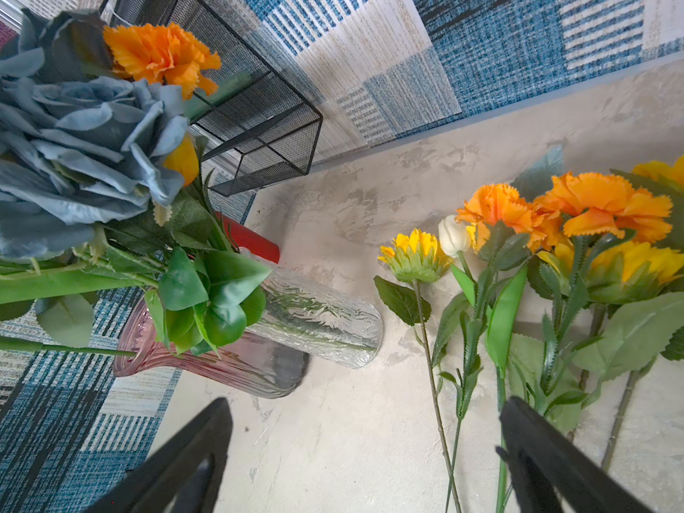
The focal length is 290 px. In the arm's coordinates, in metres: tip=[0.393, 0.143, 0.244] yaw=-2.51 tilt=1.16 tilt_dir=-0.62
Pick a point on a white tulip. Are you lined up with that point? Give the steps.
White tulip: at (455, 239)
Spot straight below the gripper: (525, 447)
Gap right in the image ≈ -0.010 m
Gap up in the image ≈ 0.178 m
Image right, in the arm's axes = (cos(yaw), sin(yaw)) = (cos(-2.51), sin(-2.51)) = (-0.807, -0.590)
Image up, in the arm's axes = (-sin(yaw), cos(yaw)) = (0.590, -0.807)
Move = gap right · image right + gap up · image up = -0.010 · (-0.807, -0.590) + 0.178 · (0.590, -0.807) = (0.113, -0.138) m
New position = tip + move = (0.393, 0.143) + (0.113, -0.138) = (0.506, 0.005) m
Distance to move = √(0.113² + (-0.138)²) = 0.178 m
Lined up (within 0.02 m)? 0.178 ≥ 0.02, so no
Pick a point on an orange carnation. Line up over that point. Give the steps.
Orange carnation: at (603, 201)
Spot straight below the gripper: (525, 447)
Gap right in the image ≈ 0.106 m
Gap up in the image ≈ 0.122 m
Image right, in the arm's axes = (cos(yaw), sin(yaw)) = (cos(-2.51), sin(-2.51)) = (-0.807, -0.590)
Image up, in the arm's axes = (-sin(yaw), cos(yaw)) = (0.590, -0.807)
Move = gap right · image right + gap up · image up = 0.106 · (-0.807, -0.590) + 0.122 · (0.590, -0.807) = (-0.014, -0.161) m
New position = tip + move = (0.393, 0.143) + (-0.014, -0.161) = (0.379, -0.018) m
Distance to move = √((-0.014)² + (-0.161)²) = 0.162 m
Lined up to begin with (within 0.02 m)? 0.162 ≥ 0.02, so no
